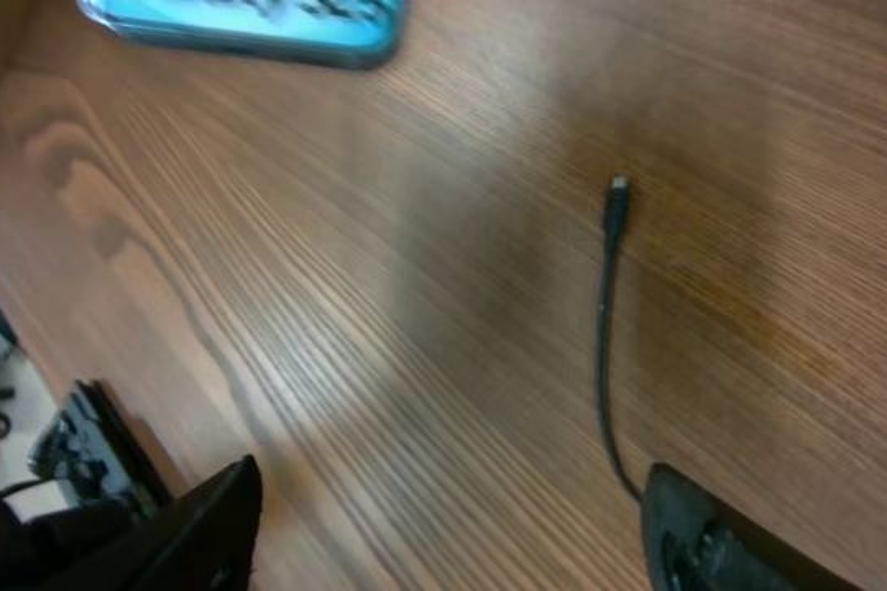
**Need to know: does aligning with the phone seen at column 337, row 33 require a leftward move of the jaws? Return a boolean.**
True

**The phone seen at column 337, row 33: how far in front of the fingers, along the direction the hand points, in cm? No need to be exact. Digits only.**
5

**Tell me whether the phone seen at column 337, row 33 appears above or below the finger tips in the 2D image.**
Above

